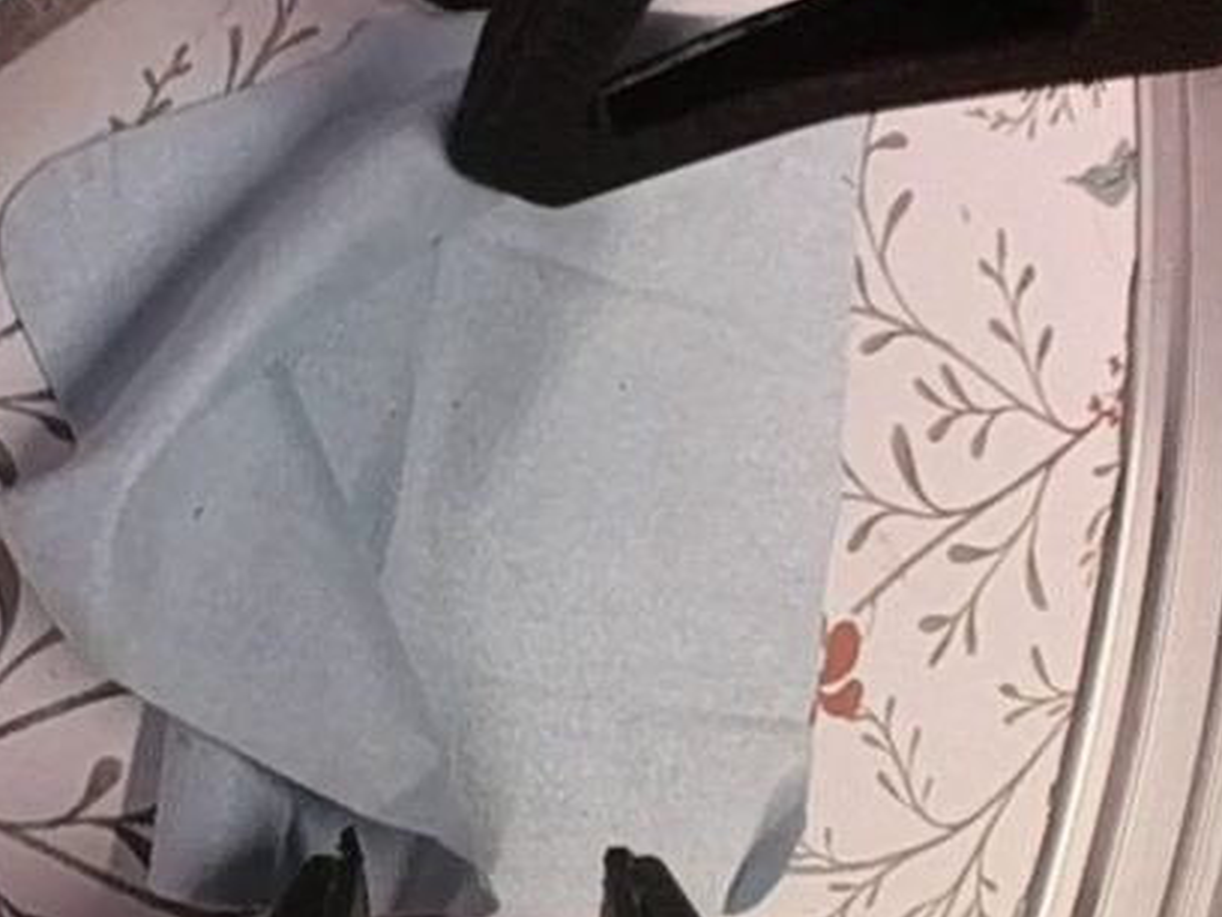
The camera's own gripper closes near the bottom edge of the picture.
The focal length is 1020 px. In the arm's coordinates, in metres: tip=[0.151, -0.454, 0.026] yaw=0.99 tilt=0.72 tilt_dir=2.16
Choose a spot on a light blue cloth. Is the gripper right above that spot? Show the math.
Light blue cloth: at (441, 507)
Where the gripper would land: (434, 854)
Gap right in the image ≈ 0.001 m
Gap up in the image ≈ 0.041 m
Image right, in the arm's axes = (cos(yaw), sin(yaw)) = (cos(0.99), sin(0.99)) = (0.549, 0.836)
Image up, in the arm's axes = (-sin(yaw), cos(yaw)) = (-0.836, 0.549)
Move = gap right · image right + gap up · image up = 0.001 · (0.549, 0.836) + 0.041 · (-0.836, 0.549) = (-0.034, 0.023) m
New position = tip + move = (0.151, -0.454) + (-0.034, 0.023) = (0.117, -0.431) m
Length of the move = √((-0.034)² + 0.023²) = 0.041 m
Lined up (within 0.02 m)? 0.041 ≥ 0.02, so no
